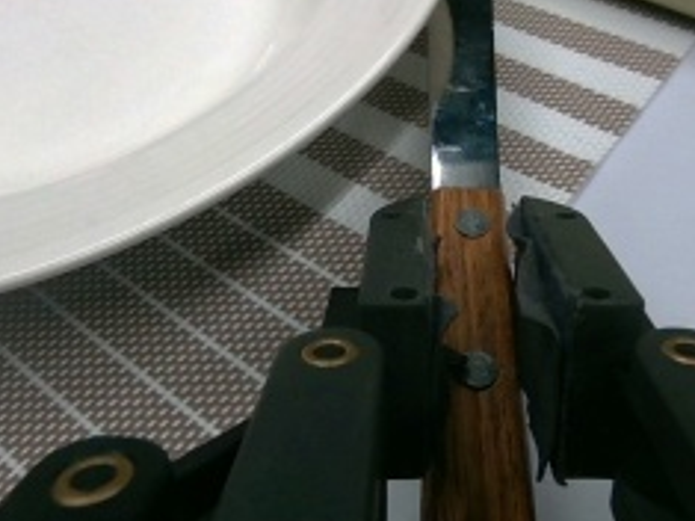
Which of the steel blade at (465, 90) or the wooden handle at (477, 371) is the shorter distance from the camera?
The wooden handle.
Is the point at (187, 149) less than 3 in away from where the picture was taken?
No.
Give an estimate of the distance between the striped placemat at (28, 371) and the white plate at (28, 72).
3.4 in.
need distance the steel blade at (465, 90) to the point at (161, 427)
3.5 in.
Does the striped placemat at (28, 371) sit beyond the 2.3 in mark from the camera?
Yes.
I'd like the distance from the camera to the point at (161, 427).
4.9 in.
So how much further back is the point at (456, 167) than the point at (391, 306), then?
1.5 in.
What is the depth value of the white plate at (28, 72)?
7.2 in.
